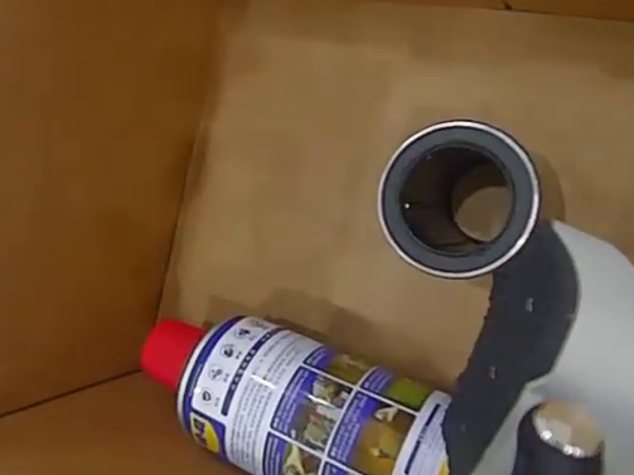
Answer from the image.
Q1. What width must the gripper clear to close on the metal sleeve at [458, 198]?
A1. 5.1 centimeters.

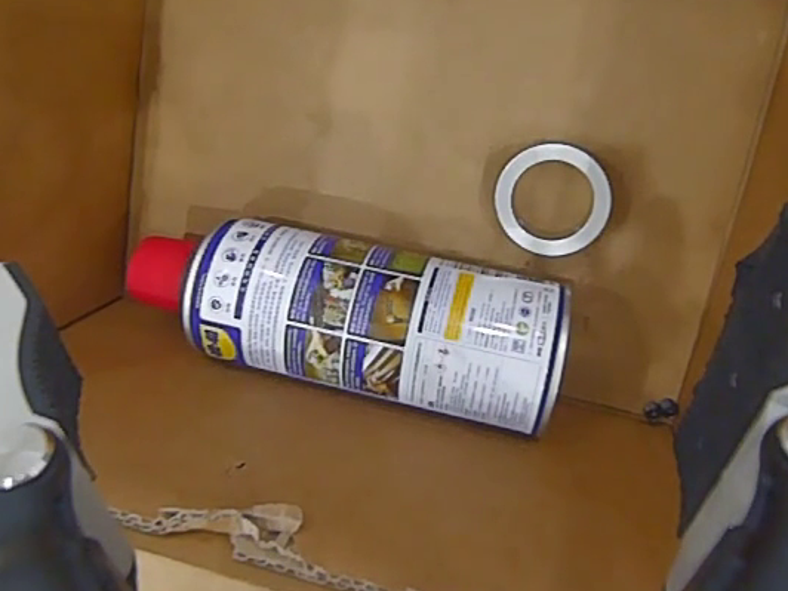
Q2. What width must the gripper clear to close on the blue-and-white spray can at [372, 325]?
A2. 6.2 centimeters.

